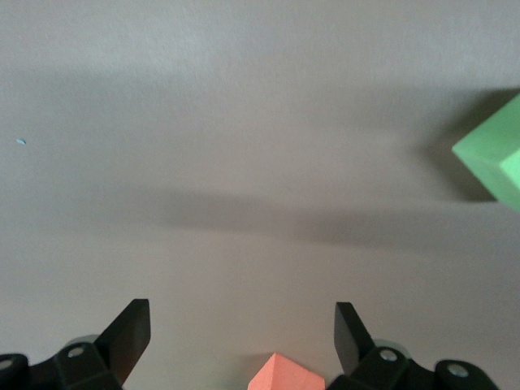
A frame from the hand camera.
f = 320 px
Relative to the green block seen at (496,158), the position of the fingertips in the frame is lower.
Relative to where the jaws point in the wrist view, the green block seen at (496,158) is 8cm up.
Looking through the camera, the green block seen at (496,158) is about 18cm away.
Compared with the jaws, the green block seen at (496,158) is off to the right.
